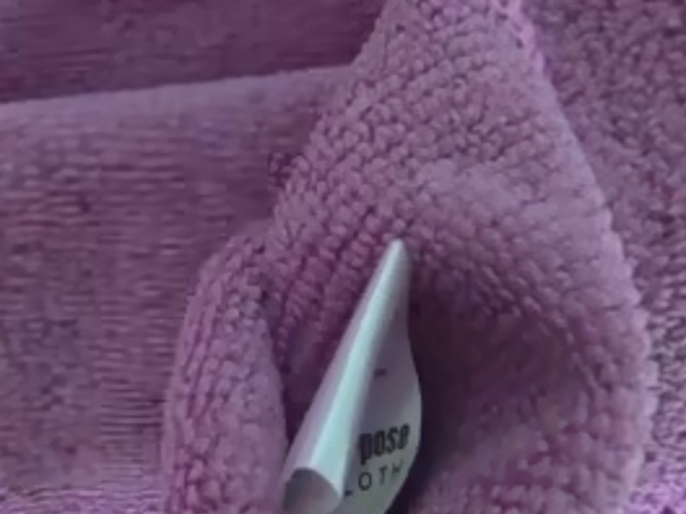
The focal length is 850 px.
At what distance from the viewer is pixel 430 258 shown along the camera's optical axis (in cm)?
8.4

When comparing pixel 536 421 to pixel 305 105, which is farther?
pixel 305 105

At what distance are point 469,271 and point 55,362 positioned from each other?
5.0cm

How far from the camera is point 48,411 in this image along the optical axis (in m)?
0.10

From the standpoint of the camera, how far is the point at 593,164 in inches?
4.00

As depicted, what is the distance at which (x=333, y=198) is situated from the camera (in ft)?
0.28

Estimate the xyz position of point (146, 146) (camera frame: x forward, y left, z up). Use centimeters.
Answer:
(9.6, 2.3, 1.3)

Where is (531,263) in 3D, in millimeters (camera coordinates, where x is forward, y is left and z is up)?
(84, -18, -1)

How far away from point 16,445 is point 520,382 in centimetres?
6.1

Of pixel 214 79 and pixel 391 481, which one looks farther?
pixel 214 79

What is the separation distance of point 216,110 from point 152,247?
1.8cm

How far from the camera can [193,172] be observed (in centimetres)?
9.8

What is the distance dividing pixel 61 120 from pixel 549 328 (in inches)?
2.24

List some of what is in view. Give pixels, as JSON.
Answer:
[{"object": "small white tag", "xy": [352, 406]}]

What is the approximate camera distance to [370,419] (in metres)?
0.08

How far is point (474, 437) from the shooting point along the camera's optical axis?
0.08m

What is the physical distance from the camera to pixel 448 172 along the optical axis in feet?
0.28
